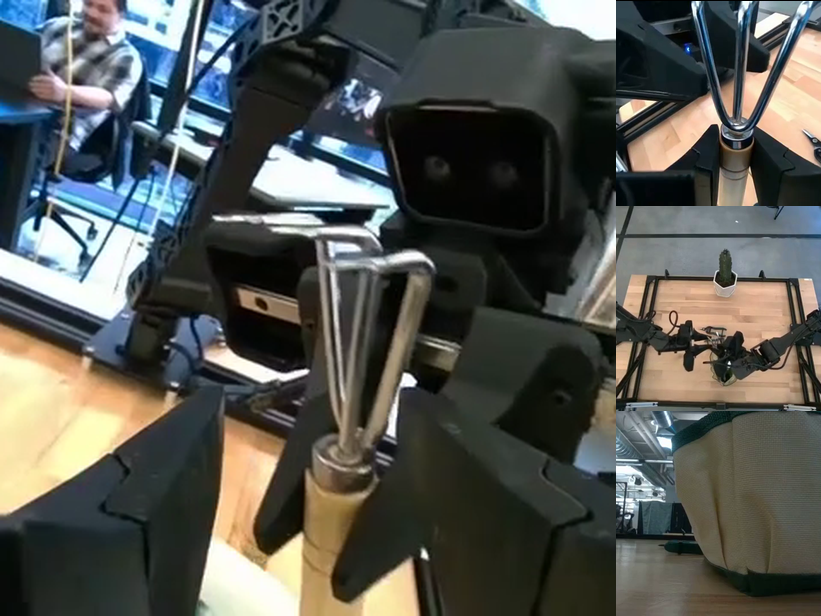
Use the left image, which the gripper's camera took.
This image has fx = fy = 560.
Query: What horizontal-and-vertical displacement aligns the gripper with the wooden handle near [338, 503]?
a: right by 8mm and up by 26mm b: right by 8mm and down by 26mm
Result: b: right by 8mm and down by 26mm
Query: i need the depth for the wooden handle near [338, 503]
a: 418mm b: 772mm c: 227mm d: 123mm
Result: d: 123mm
